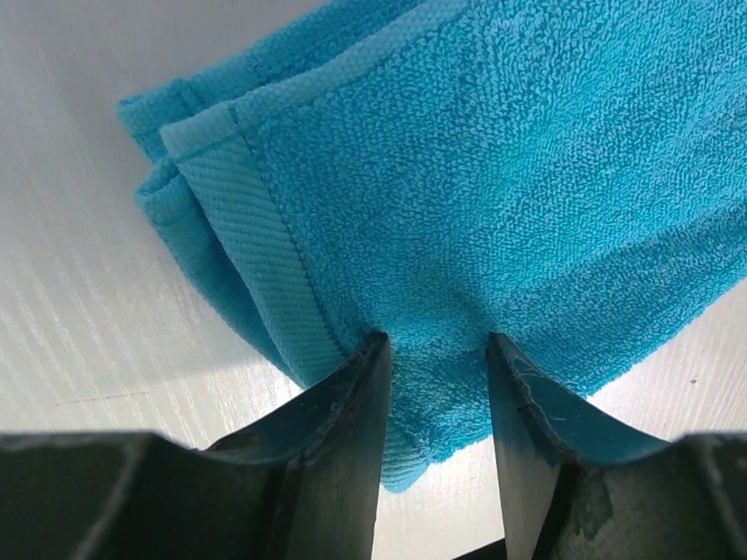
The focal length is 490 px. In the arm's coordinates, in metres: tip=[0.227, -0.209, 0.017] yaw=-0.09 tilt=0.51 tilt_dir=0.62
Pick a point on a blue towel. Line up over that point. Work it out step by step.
Blue towel: at (455, 169)
Spot straight below the gripper: (427, 328)
Offset right in the image ≈ 0.009 m
Offset up in the image ≈ 0.050 m
Image right, in the arm's axes = (cos(yaw), sin(yaw)) = (cos(-0.09), sin(-0.09)) = (0.996, -0.090)
Image up, in the arm's axes = (-sin(yaw), cos(yaw)) = (0.090, 0.996)
Move = offset right × image right + offset up × image up = 0.009 × (0.996, -0.090) + 0.050 × (0.090, 0.996) = (0.013, 0.049) m
New position = tip + move = (0.227, -0.209) + (0.013, 0.049) = (0.240, -0.160) m
Length of the move = √(0.013² + 0.049²) = 0.051 m
Lined up already (within 0.02 m)? 0.051 ≥ 0.02, so no
